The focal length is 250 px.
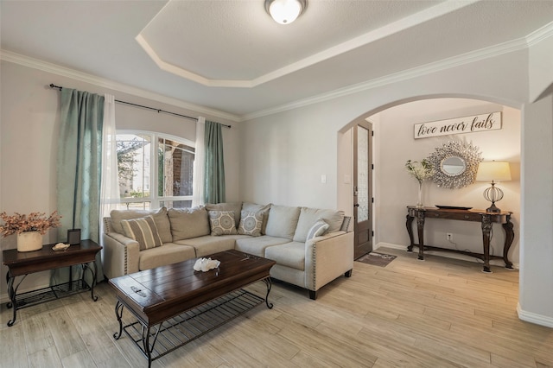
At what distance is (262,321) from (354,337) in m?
0.81

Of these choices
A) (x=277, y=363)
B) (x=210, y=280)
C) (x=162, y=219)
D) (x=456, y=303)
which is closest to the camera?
(x=277, y=363)

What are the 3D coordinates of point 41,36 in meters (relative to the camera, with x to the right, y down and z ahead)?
(-2.15, -1.35, 2.26)

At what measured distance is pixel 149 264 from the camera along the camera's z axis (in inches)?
107

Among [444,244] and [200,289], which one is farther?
[444,244]

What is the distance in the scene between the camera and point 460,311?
8.07ft

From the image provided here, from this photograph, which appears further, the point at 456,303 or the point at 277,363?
the point at 456,303

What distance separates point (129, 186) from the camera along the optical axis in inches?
140

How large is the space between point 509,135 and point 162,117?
5354 mm

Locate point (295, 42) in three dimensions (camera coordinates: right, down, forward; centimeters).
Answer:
(19, -139, 243)

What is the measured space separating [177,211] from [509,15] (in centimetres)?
406

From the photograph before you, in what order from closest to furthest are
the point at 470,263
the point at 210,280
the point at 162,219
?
the point at 210,280, the point at 162,219, the point at 470,263

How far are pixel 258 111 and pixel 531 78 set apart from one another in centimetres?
350

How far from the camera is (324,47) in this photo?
2520mm

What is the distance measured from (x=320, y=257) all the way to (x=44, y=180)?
322 cm

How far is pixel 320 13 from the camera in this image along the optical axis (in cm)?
201

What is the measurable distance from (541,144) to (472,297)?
173 cm

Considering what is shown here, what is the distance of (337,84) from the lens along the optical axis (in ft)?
10.7

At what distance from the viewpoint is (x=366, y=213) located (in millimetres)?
4570

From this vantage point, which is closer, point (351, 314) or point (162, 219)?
point (351, 314)

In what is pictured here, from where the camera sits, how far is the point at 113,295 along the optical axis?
2.74m

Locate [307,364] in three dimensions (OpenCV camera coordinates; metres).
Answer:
(0.22, 1.27, 1.73)

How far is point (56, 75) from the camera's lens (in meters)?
2.84
